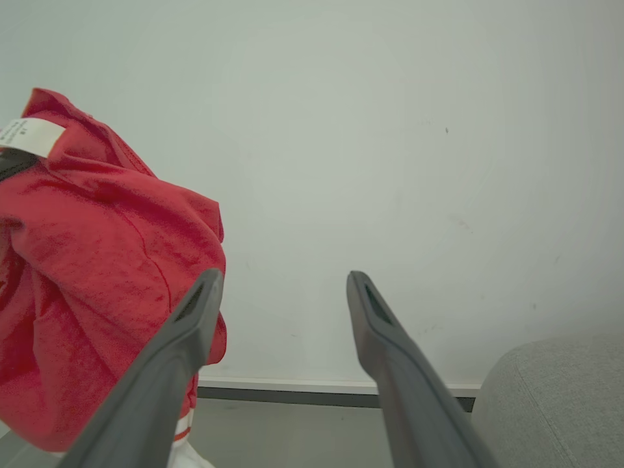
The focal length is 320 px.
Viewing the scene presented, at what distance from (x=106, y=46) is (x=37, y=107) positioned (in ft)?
1.893

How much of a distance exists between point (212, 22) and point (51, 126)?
19.99 inches

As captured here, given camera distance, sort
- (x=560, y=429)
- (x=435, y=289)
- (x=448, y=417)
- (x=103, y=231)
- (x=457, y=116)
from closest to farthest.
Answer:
(x=448, y=417), (x=103, y=231), (x=560, y=429), (x=457, y=116), (x=435, y=289)

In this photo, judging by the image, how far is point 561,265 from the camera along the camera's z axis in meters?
0.582

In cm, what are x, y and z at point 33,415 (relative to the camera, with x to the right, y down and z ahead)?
(-15.6, 10.1, 15.3)

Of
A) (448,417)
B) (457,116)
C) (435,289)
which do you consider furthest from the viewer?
(435,289)

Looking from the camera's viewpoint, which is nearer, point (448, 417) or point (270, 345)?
point (448, 417)

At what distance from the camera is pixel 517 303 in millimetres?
613

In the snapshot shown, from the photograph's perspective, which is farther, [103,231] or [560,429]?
[560,429]

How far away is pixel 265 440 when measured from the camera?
67.9 cm

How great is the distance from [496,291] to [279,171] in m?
0.474

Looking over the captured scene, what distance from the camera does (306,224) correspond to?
0.644 meters

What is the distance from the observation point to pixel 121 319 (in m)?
0.155

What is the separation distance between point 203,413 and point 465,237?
2.468 ft

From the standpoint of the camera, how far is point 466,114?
54.6 centimetres

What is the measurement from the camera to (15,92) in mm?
677

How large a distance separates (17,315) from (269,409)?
2.421 feet

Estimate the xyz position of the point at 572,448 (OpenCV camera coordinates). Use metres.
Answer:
(0.228, 0.187, 0.265)

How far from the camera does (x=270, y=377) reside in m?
0.769

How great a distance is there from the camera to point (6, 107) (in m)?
0.693

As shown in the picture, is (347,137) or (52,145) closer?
(52,145)

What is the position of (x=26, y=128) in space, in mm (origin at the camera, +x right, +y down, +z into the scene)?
(-159, -60, 165)

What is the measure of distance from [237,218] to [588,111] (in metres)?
0.625
